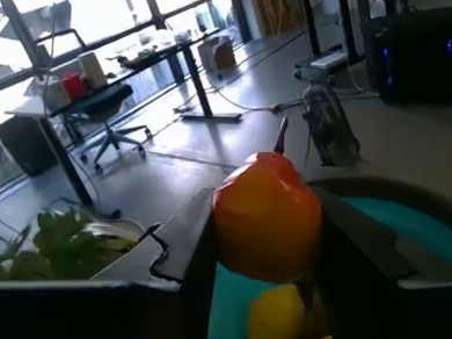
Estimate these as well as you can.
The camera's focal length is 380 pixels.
The true width of the orange-yellow pear-shaped fruit at column 267, row 210 is 0.025 m.
The orange-yellow pear-shaped fruit at column 267, row 210 sits 0.083 m from the camera.
